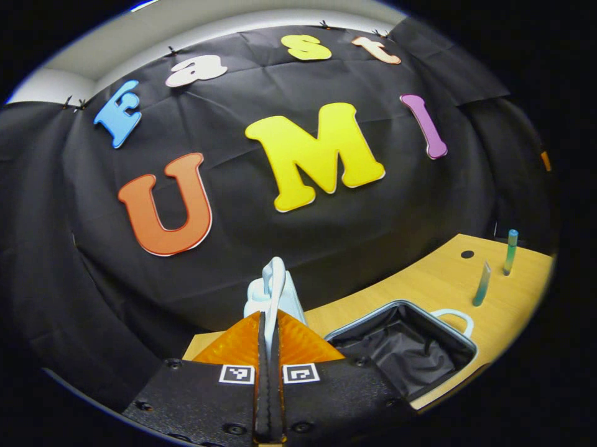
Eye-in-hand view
the surface at (362, 329) distance from viewpoint: 0.347m
front-most of the surface at (189, 278), the surface at (412, 184): The surface at (189, 278)
depth of the surface at (409, 331): 0.315m
real distance the surface at (349, 303) to the surface at (412, 184): 0.445m
viewer distance to the surface at (434, 218): 0.561m
